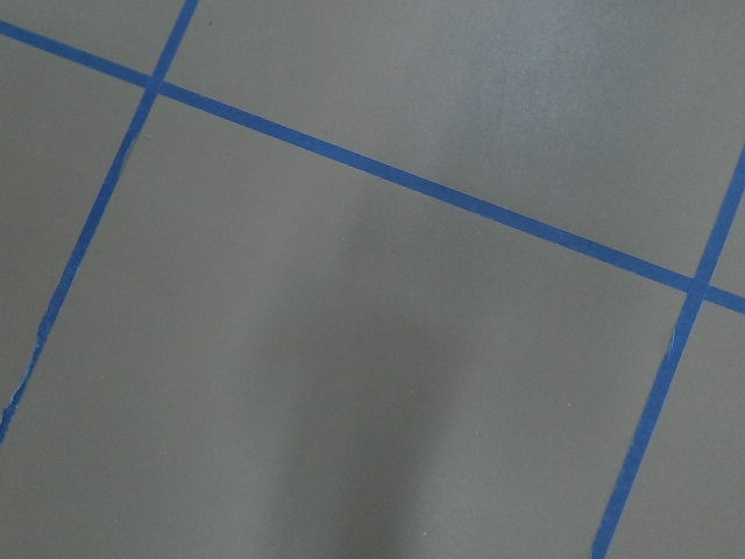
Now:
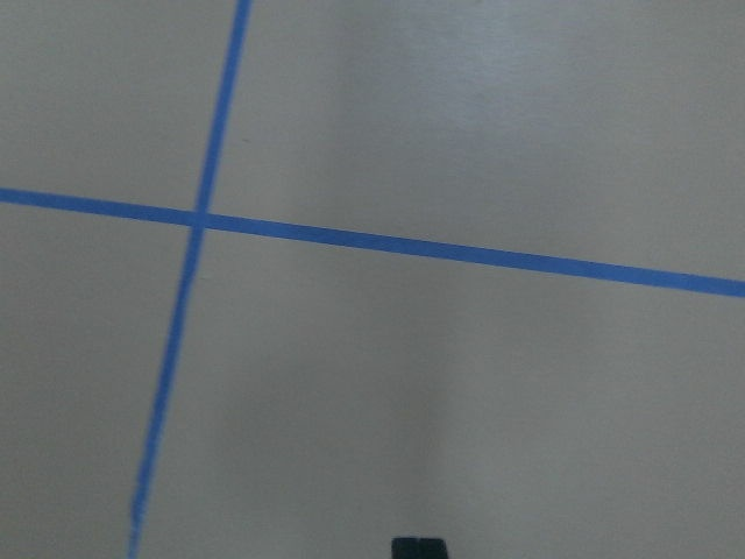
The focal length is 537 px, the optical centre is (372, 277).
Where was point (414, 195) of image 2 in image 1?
[460, 159]
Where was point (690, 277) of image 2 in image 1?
[720, 289]
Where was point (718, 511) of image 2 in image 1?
[702, 526]
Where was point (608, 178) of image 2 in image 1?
[656, 176]
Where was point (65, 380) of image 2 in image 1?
[98, 273]
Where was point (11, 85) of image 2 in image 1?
out of view
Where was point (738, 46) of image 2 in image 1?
out of view
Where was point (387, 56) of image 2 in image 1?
[459, 20]
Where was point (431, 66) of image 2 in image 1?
[500, 37]
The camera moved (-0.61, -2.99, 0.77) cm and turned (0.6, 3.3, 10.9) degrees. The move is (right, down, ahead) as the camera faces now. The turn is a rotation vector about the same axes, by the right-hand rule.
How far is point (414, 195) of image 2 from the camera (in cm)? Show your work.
Same point in image 1: (460, 159)
Lens distortion: small
Corrected for the turn = (460, 159) rotated by (-0.6, -3.3, -10.9) degrees = (405, 154)
Parallax in y = 154 − 195 = -41 px
Pixels from centre = 154 − 277 = -123 px
Depth = (focal length × move down − pixels from centre × move ahead) ÷ parallax = (537 × (-2.99) − (-123) × 0.77) ÷ (-41) = (-1605.63 − (-94.71)) ÷ (-41) = -1510.92 ÷ (-41) = 36.9 cm
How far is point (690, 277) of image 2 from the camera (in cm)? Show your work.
Same point in image 1: (720, 289)
Lens distortion: small
Corrected for the turn = (720, 289) rotated by (-0.6, -3.3, -10.9) degrees = (674, 233)
Parallax in y = 233 − 277 = -44 px
Pixels from centre = 233 − 277 = -44 px
Depth = (focal length × move down − pixels from centre × move ahead) ÷ parallax = (537 × (-2.99) − (-44) × 0.77) ÷ (-44) = (-1605.63 − (-33.88)) ÷ (-44) = -1571.75 ÷ (-44) = 35.7 cm
